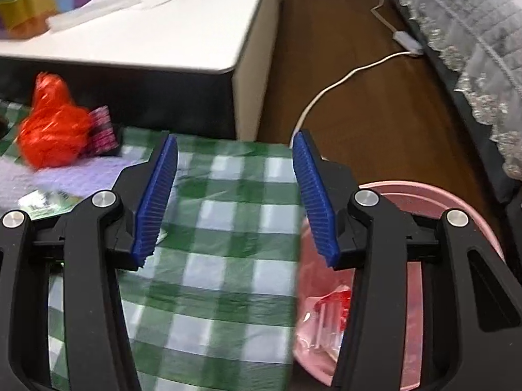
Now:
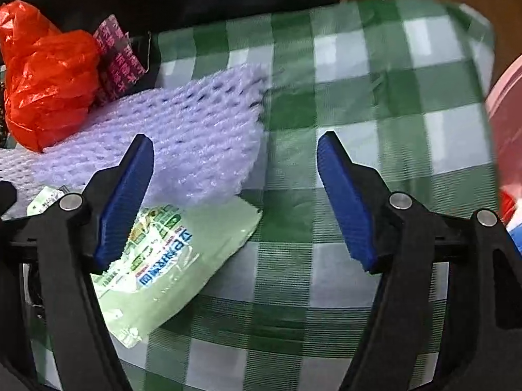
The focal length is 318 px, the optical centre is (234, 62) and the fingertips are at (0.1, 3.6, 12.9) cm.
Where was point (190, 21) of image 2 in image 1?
[148, 125]
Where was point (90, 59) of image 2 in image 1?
[87, 128]
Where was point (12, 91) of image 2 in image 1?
[36, 127]
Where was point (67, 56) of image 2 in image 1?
[76, 121]
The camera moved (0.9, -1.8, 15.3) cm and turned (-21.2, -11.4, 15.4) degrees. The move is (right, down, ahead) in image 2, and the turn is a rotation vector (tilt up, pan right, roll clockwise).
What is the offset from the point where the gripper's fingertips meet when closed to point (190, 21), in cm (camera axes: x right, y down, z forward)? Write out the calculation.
Match in image 1: (148, 125)
Lens distortion: too large to triangulate
Depth by eye ≈ 23.2 cm
Right of the camera = (x - centre x) * depth / focal length = (190 - 234) * 23.2 / 318 = -3.2 cm
Down from the camera = (y - centre y) * depth / focal length = (21 - 62) * 23.2 / 318 = -3.0 cm
From the fingertips = (right, down, depth) - fingertips = (-3.2, -3.0, 23.2) - (0.1, 3.6, 12.9) = (-3.3, -6.6, 10.3) cm
Would closing now pinch that exact spot? no
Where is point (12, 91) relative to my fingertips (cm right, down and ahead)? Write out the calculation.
Match in image 1: (36, 127)
Lens distortion: significant, but it mostly cancels in the depth
Without the rotation = (36, 127) rotated by (21.2, 11.4, -15.4) degrees = (125, 45)
Parallax in x = 125 - 12 = 113 px
Pixels from centre = 125 - 234 = -109 px
Depth = (focal length * move right - pixels from centre * move ahead) / parallax = (318 * 0.9 - (-109) * 15.3) / 113 = (286.2 - (-1667.7)) / 113 = 1953.9 / 113 = 17.3 cm
Right of the camera ≈ -14.8 cm
Down from the camera ≈ 1.9 cm
From the fingertips = (right, down, depth) - fingertips = (-14.8, 1.9, 17.3) - (0.1, 3.6, 12.9) = (-14.9, -1.7, 4.4) cm
Would closing now pinch that exact spot? no
